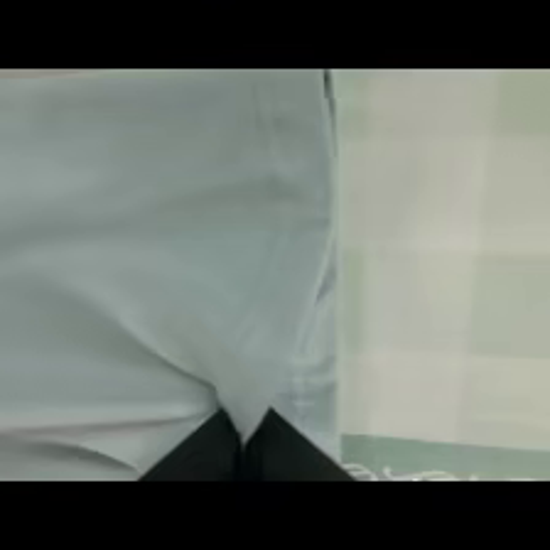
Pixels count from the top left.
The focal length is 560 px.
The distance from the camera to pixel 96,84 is 22.2 cm.
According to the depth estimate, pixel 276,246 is 23.3 cm from the camera.
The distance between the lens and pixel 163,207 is 23.5 cm.
